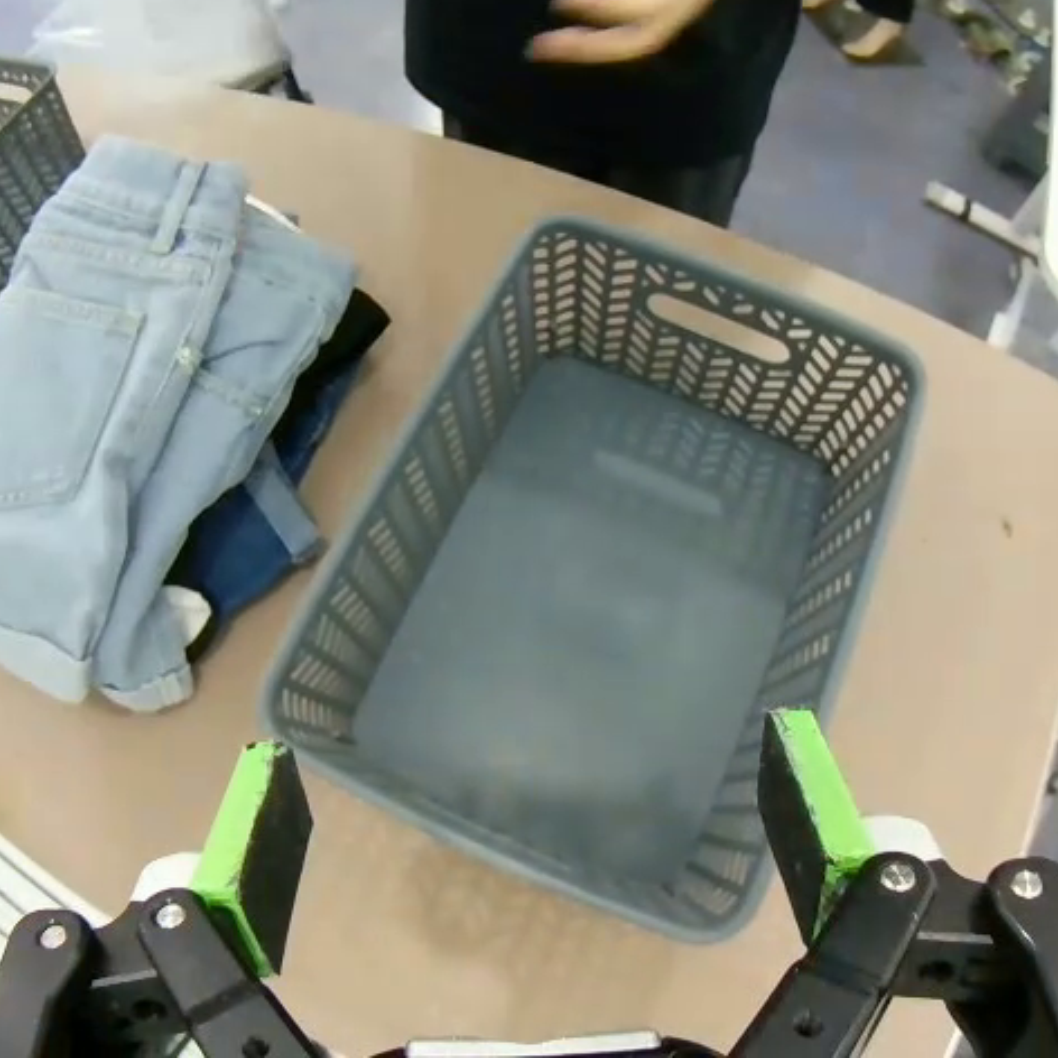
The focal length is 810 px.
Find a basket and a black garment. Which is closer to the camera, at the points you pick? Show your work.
Basket: pixel (606, 554), depth ≈ 47.1 cm
Black garment: pixel (691, 189), depth ≈ 74.2 cm
Compare the depths: 47.1 < 74.2
Closer: basket
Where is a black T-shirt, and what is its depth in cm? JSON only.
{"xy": [691, 104], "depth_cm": 62.4}
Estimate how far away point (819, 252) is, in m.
1.68
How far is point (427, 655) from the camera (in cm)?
44.7
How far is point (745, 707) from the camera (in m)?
0.44
